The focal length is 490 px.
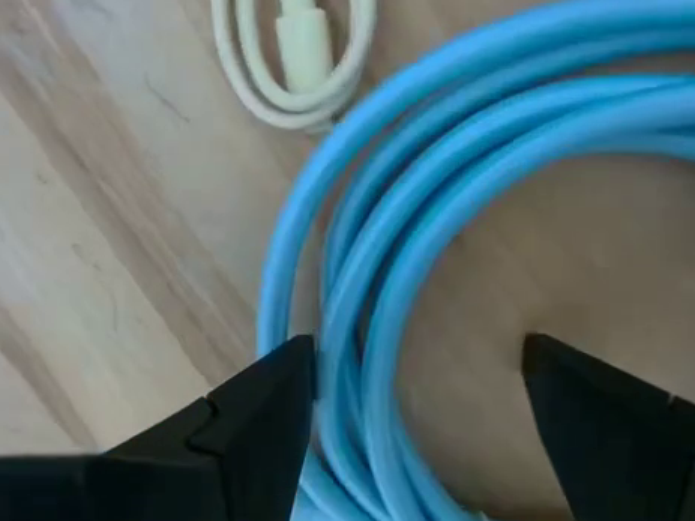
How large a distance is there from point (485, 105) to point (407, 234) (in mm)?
27

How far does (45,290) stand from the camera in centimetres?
11.7

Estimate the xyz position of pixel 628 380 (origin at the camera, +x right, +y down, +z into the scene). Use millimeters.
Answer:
(47, 20, 78)

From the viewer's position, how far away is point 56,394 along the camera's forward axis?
0.416 ft

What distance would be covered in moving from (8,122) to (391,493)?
11.4 centimetres

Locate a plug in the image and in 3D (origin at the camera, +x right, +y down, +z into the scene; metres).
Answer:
(297, 51), at (-0.009, -0.038, 0.090)

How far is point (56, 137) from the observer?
0.10 m

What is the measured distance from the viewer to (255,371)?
8.6 centimetres

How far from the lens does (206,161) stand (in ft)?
0.33

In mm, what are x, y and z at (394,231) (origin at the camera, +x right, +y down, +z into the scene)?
(9, -5, 91)

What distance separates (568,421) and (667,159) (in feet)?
0.17

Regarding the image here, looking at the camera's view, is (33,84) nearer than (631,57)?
No

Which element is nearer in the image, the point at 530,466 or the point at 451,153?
the point at 451,153

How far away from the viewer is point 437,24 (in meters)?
0.09

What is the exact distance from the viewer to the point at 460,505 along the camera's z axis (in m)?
0.12

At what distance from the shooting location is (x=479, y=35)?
7.9 centimetres

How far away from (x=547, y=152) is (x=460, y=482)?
8.1cm
